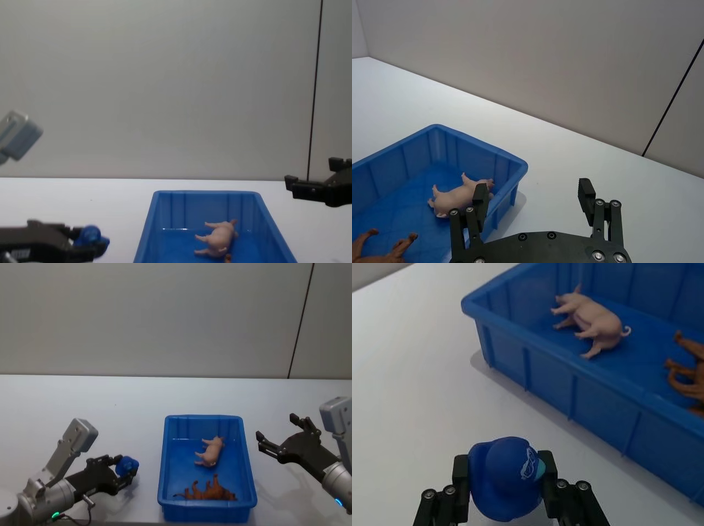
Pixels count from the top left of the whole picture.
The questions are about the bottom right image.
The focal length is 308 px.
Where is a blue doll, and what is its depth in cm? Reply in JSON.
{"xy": [505, 479], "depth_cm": 15.1}
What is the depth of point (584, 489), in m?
0.149
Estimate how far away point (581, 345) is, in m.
0.300
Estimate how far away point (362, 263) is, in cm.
45.3
